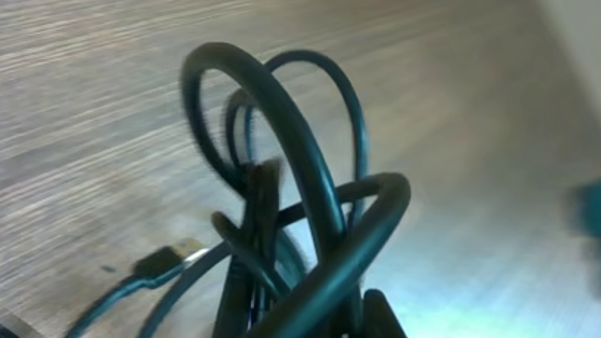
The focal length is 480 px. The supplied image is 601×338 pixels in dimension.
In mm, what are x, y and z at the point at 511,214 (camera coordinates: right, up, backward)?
(214, -47, -467)

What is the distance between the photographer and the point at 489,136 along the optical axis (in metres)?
0.480

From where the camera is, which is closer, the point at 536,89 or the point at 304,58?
the point at 304,58

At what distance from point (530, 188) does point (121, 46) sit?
1.373 ft

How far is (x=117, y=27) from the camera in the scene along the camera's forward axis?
302 mm

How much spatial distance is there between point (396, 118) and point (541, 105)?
0.255m

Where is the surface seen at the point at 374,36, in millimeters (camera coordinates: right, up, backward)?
(67, 120, -423)

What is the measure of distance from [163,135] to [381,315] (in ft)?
0.806

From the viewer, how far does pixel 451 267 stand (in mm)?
402

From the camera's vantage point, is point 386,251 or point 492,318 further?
point 492,318

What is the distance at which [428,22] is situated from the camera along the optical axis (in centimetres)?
47.3

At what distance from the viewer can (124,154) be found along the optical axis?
0.286 meters

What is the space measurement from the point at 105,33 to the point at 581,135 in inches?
22.35

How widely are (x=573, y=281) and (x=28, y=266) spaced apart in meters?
0.499

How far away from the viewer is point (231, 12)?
1.143 ft

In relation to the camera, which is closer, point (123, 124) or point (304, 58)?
point (123, 124)

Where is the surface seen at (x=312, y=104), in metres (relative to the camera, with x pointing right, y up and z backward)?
(0.010, 0.050, -0.367)

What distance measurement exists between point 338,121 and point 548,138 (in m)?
0.313

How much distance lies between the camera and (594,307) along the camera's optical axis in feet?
1.657

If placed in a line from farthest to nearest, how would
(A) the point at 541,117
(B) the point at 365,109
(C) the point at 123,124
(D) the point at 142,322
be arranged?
(A) the point at 541,117
(B) the point at 365,109
(C) the point at 123,124
(D) the point at 142,322

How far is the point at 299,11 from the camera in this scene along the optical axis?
15.09 inches

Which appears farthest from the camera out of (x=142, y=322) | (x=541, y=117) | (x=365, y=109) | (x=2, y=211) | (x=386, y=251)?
(x=541, y=117)

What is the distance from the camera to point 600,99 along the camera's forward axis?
0.642 metres
